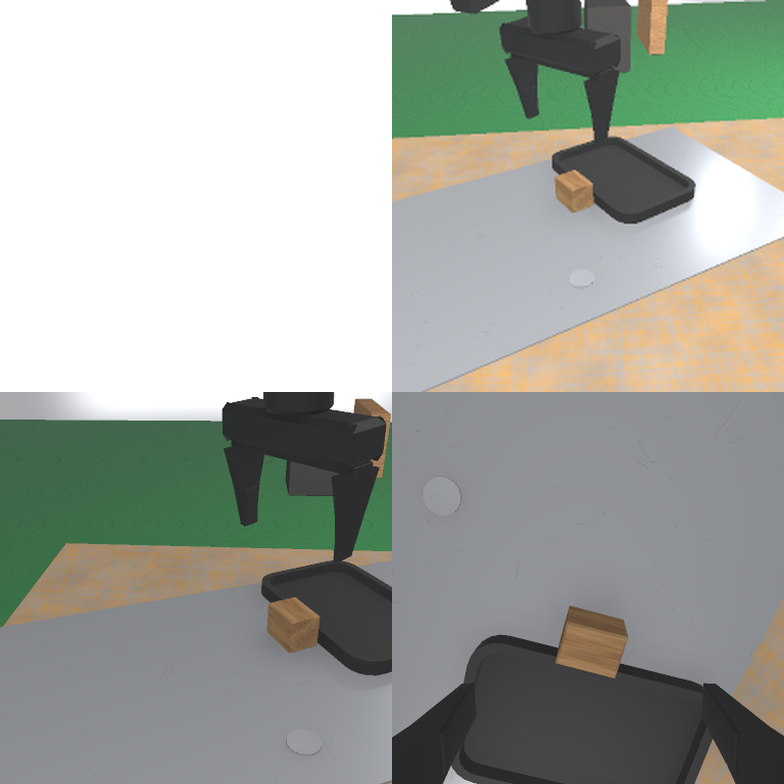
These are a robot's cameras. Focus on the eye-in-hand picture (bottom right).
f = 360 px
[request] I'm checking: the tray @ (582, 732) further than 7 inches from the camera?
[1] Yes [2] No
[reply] [1] Yes
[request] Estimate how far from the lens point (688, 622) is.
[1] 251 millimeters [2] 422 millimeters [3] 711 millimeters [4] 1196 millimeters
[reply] [1] 251 millimeters
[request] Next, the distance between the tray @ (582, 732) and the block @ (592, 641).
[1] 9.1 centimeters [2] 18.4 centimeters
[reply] [1] 9.1 centimeters
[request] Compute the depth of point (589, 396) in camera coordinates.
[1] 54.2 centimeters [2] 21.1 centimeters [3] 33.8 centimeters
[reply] [2] 21.1 centimeters
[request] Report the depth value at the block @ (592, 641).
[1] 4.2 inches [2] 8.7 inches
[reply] [2] 8.7 inches
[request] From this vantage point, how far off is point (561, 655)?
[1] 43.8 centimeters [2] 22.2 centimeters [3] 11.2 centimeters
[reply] [2] 22.2 centimeters
